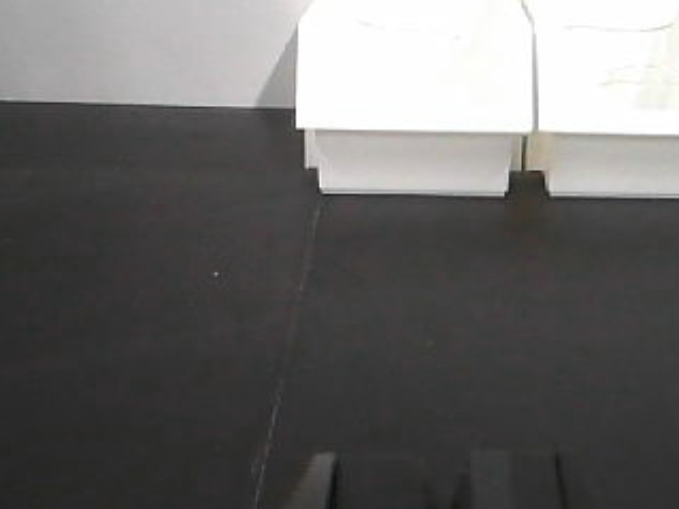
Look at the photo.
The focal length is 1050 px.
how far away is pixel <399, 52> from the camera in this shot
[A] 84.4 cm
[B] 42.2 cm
A
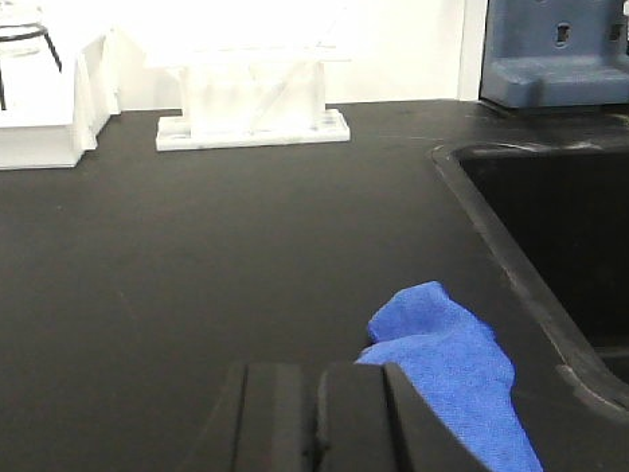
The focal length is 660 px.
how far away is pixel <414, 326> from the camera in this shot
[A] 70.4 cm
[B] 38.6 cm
B
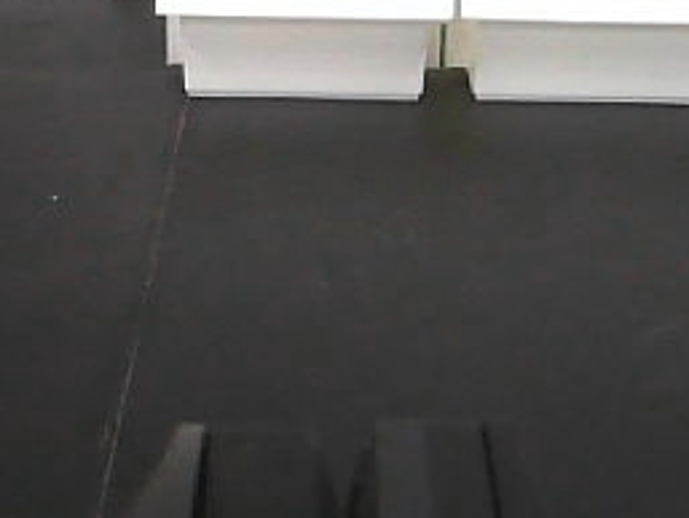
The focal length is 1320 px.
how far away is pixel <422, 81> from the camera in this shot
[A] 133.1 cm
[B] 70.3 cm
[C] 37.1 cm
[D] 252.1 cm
B
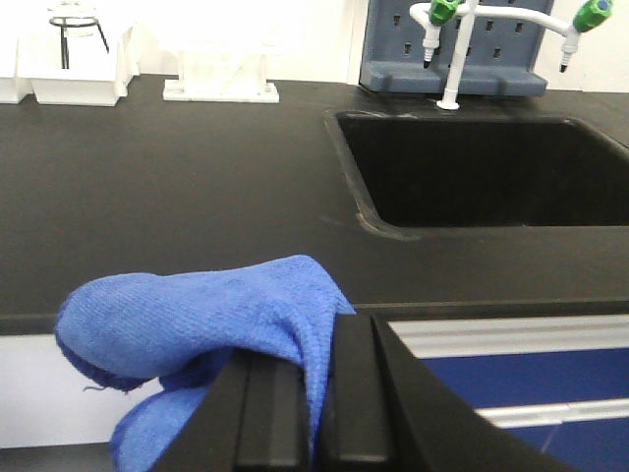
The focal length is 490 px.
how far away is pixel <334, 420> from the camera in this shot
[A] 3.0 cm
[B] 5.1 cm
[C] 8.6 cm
C
